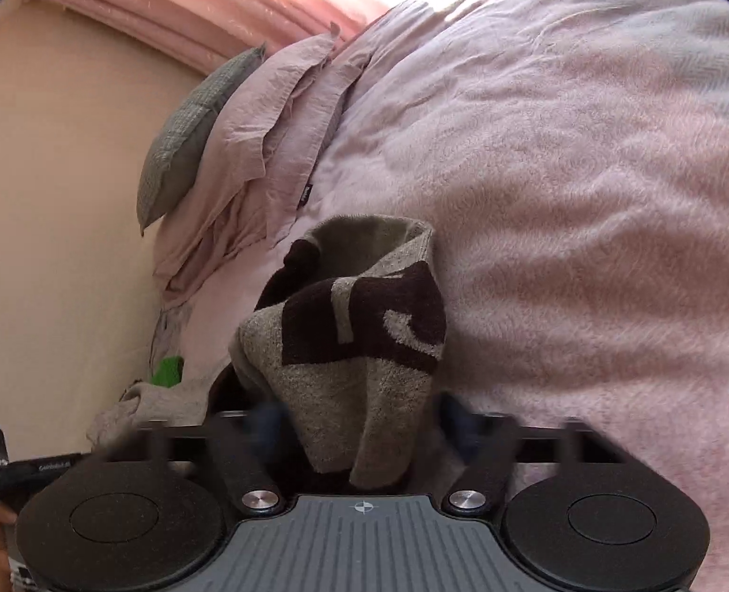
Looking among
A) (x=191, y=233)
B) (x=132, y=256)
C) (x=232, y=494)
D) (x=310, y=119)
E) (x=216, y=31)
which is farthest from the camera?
(x=216, y=31)

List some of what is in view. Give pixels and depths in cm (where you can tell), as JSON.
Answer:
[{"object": "grey pillow", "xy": [189, 128], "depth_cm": 54.0}, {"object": "garment", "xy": [364, 327]}]

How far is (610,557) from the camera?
0.033 m

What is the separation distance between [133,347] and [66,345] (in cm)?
35.0

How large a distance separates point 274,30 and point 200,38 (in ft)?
1.445

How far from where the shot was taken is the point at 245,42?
50.62 inches

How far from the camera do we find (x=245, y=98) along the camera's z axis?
1.445 feet

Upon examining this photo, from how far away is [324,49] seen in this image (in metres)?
0.580

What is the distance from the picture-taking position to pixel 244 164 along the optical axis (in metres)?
0.436

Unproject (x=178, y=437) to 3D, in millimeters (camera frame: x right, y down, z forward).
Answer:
(-48, 36, 76)

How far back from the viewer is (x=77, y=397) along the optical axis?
2.576 ft

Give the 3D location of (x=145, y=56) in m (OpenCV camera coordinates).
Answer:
(-1.233, -1.378, 1.359)

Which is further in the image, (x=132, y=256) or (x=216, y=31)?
(x=216, y=31)

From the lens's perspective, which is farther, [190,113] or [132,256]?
[132,256]

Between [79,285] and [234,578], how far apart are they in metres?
1.430

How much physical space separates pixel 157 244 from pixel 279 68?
0.530 m

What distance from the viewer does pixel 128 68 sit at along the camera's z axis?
1.282 m

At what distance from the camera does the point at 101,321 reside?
2.973 ft
